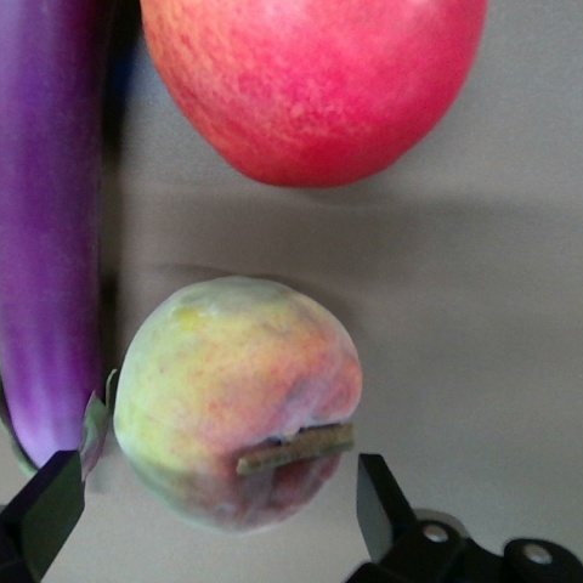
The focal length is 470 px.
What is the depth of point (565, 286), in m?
0.171
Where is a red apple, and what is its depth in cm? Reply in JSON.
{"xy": [312, 91], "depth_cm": 9.6}
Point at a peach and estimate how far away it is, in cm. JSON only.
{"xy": [239, 389], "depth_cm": 12.5}
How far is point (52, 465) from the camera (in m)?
0.136
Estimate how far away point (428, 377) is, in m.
0.189
